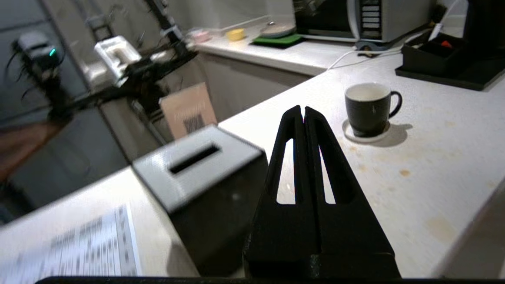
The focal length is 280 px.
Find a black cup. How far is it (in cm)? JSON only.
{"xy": [370, 107], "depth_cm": 54.4}
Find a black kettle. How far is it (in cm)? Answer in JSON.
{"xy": [491, 12], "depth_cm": 76.5}
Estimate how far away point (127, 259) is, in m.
0.425
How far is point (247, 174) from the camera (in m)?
0.338
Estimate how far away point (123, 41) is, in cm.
146.9
